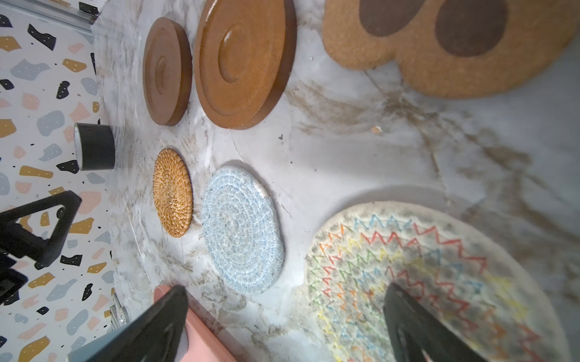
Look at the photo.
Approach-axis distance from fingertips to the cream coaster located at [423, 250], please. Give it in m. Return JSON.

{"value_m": 0.006}

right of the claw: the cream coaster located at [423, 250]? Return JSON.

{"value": true}

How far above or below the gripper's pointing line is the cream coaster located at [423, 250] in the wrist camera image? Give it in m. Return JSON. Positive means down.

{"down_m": -0.019}

